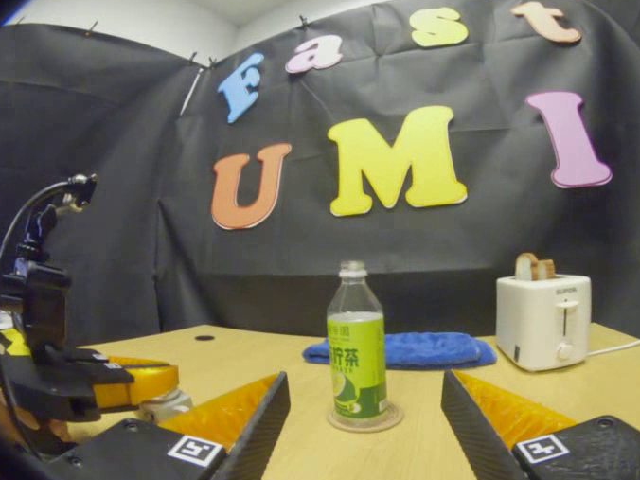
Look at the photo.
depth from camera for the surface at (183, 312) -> 45 inches
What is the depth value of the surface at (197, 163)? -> 49 inches
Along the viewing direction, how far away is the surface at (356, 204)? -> 32 inches
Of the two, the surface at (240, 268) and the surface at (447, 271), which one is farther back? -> The surface at (240, 268)
